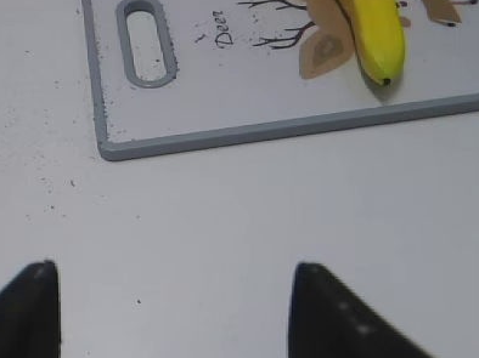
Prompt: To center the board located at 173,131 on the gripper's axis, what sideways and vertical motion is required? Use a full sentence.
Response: In the gripper's frame, pointing the fingers straight at the board located at 173,131 calls for a shift of 3 millimeters right and 66 millimeters down.

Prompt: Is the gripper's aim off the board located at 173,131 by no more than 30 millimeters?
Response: No.

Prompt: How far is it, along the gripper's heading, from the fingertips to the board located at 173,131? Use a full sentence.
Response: The approach-axis offset between the TCP and the board located at 173,131 is 306 millimeters.

